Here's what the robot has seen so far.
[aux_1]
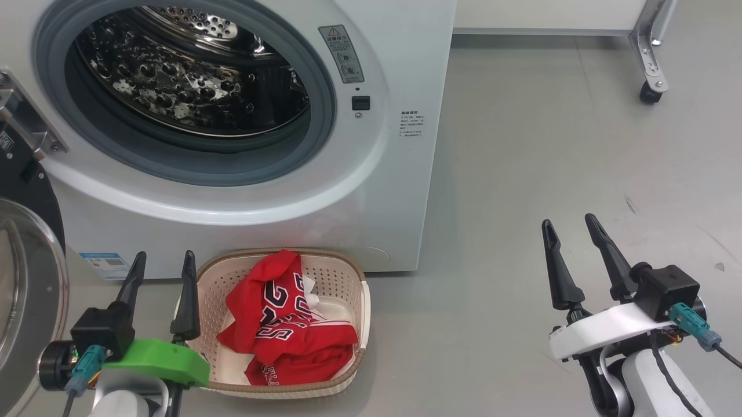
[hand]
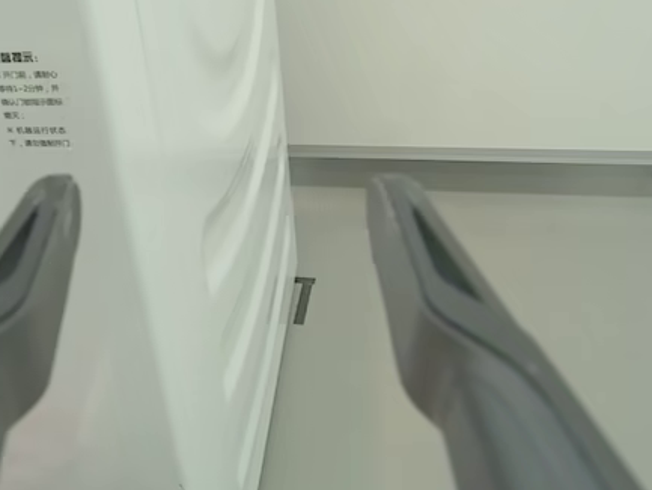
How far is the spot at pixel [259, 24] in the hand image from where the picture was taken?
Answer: ~0.633 m
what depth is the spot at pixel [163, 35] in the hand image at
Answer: ~0.357 m
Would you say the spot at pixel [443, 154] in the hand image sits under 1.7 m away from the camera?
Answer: Yes
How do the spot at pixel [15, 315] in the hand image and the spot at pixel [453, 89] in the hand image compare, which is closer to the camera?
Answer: The spot at pixel [15, 315] in the hand image
